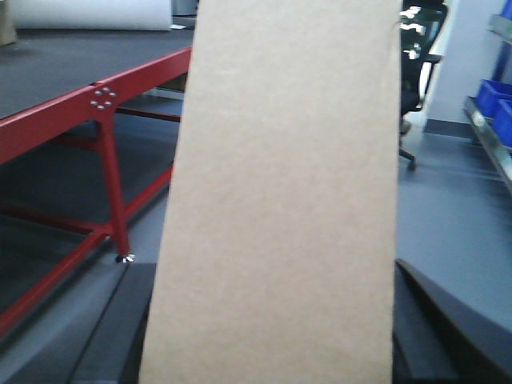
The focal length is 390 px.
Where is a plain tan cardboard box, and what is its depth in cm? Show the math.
Position in the image: (280, 184)
Opposite edges: (170, 188), (396, 195)
Apparent size = sqrt((396 - 170)^2 + (195 - 188)^2) = 226 px
Actual size: about 4.7 cm
Depth = focal length * actual size / apparent size = 390 * 4.7 / 226 = 8.1 cm
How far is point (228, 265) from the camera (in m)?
0.08
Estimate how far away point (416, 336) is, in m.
0.08
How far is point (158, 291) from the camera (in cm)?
7.9
